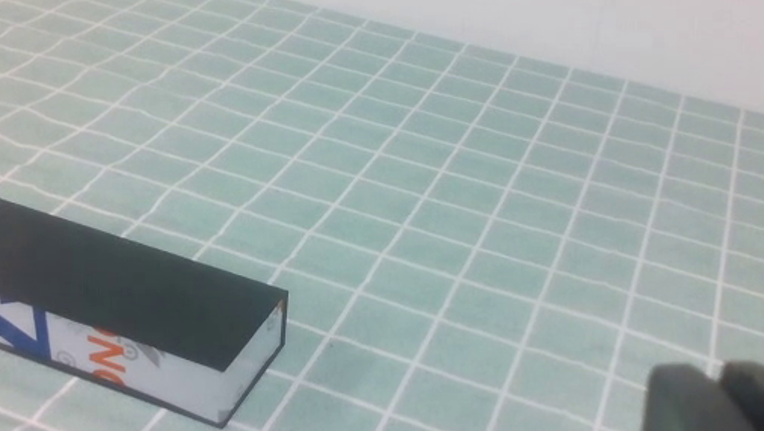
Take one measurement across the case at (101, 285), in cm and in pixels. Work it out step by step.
Physical size ~ 7.8 cm
Opposite edges: (72, 372), (118, 236)
Size in pixels = sqrt((118 - 72)**2 + (372 - 236)**2) = 144 px
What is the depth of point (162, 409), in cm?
44.8
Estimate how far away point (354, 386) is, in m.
0.476
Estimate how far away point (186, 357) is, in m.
0.429
